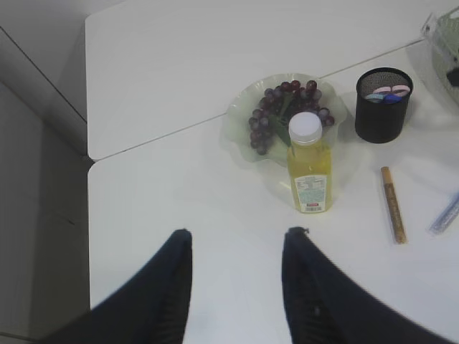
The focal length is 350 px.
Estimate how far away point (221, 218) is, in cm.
61.9
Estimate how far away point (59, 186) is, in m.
1.30
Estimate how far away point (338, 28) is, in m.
0.81
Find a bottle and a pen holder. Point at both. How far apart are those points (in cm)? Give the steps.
Bottle: pixel (310, 154), depth ≈ 45.7 cm
Pen holder: pixel (378, 120), depth ≈ 57.7 cm
Difference in the image plane ≈ 14.9 cm
Depth difference = 57.7 - 45.7 = 12.0 cm
Total distance = √(difference in the image plane² + depth difference²) = √(14.9² + 12.0²) = 19.1 cm
